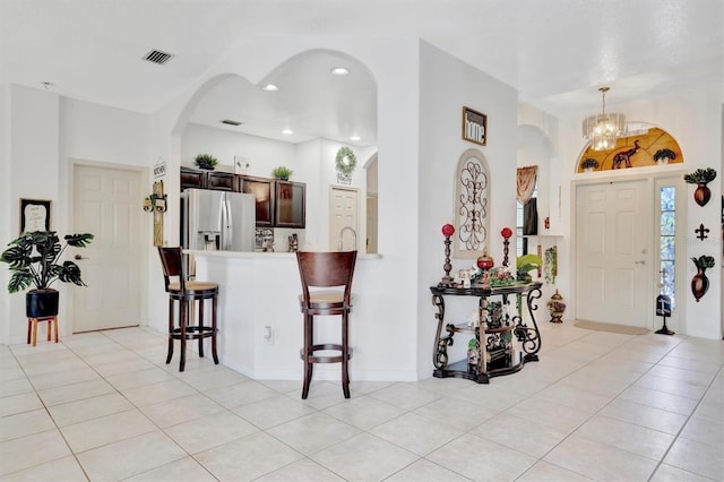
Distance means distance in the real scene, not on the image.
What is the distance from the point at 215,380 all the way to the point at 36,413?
1.12 m

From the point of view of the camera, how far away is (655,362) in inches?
158

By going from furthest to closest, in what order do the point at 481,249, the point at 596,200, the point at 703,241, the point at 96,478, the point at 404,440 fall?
1. the point at 596,200
2. the point at 703,241
3. the point at 481,249
4. the point at 404,440
5. the point at 96,478

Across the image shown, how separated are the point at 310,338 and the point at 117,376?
174 centimetres

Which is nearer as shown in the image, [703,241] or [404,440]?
[404,440]

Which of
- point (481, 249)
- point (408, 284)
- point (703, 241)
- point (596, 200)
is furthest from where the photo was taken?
point (596, 200)

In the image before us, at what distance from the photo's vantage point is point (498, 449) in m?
2.31

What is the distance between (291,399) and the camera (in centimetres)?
302

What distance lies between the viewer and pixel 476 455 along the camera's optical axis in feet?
7.38

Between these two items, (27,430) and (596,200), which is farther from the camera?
(596,200)

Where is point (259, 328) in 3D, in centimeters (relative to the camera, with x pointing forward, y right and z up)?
(351, -82, -70)

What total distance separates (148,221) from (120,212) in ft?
1.12

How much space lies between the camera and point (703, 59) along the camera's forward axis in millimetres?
4016

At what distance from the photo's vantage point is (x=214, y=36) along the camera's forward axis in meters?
3.70

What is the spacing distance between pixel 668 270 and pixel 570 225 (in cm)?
128

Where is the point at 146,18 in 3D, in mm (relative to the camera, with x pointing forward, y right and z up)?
(3398, -1665, 1717)

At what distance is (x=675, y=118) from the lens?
17.2 feet

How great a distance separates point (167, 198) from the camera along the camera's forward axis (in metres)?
5.28

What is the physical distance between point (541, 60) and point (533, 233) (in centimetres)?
308

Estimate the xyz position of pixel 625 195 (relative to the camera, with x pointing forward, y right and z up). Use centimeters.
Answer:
(577, 345, 60)

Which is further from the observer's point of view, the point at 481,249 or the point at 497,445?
the point at 481,249

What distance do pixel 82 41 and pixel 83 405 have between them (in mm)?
2991

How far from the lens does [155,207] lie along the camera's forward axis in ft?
17.8
